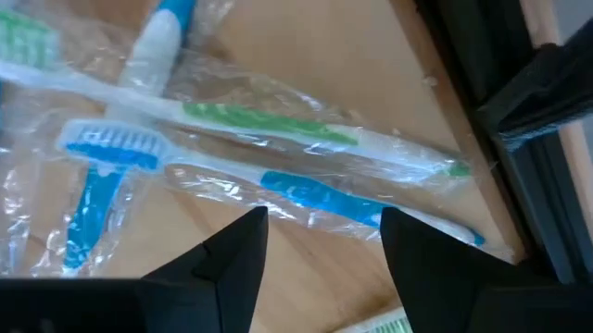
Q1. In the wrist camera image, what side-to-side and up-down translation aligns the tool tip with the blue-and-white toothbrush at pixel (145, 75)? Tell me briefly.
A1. About 5.9 centimetres left and 5.0 centimetres up.

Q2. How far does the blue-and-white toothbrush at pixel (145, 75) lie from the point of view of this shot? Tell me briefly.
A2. Around 9.5 centimetres.

